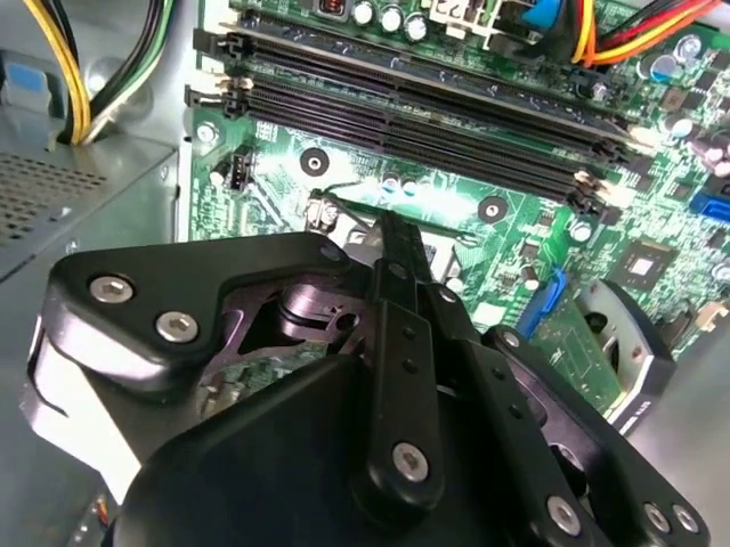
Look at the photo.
I'd like to know which is nearer the camera: pixel (397,141) or pixel (478,417).
pixel (478,417)
If I'm looking through this camera, how far away is pixel (697,405)? Roughly is fine.
0.22 m
Estimate, in the real 3D scene, the distance from pixel (478,417) to pixel (415,433). Roughly is fine.
0.02 m
Of pixel (45,258) and pixel (163,332), which one is farther from the camera?
pixel (45,258)
Is pixel (593,307) further back in the scene than pixel (415,433)? (Y/N)
Y
What is the Euclidean distance between pixel (45,258) and pixel (163,332)? Roughly is fine.
0.07 m
Estimate the real-world distance between pixel (397,141) and pixel (697,405). Roughly is fine.
0.20 m
